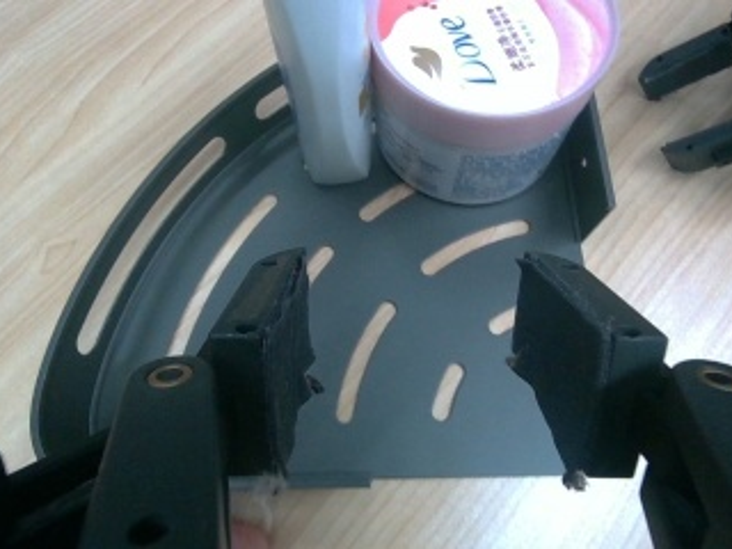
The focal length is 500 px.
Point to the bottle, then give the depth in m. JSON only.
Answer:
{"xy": [325, 92], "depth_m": 0.173}

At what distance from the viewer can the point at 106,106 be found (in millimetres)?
271

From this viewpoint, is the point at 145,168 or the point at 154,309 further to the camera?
the point at 145,168

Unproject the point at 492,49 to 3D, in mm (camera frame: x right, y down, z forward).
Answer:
(48, -84, 185)

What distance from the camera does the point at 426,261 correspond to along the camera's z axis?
234 mm

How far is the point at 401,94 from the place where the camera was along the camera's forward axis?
0.613 ft

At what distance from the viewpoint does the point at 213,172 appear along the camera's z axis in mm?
246

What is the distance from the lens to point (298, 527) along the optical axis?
7.85 inches

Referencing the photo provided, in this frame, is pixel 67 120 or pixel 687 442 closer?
pixel 687 442

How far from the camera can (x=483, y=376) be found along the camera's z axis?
0.705ft

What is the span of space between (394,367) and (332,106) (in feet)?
0.36

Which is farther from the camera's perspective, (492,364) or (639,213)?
(639,213)

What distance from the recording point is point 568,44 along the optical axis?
0.608 ft

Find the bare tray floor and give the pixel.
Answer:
[227, 284]

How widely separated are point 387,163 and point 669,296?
14.6cm

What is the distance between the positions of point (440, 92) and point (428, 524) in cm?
16.7

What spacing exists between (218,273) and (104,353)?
0.06m

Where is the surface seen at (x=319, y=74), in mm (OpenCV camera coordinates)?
(-15, -66, 165)

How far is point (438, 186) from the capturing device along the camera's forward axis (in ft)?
0.76

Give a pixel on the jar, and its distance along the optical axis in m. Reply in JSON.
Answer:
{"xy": [490, 78], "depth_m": 0.181}
